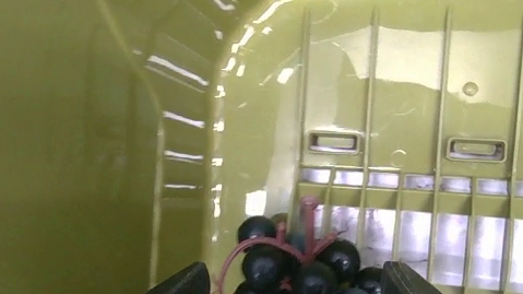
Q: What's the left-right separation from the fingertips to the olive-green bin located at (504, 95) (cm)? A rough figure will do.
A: From here, 9 cm right.
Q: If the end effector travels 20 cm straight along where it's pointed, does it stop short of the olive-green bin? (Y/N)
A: N
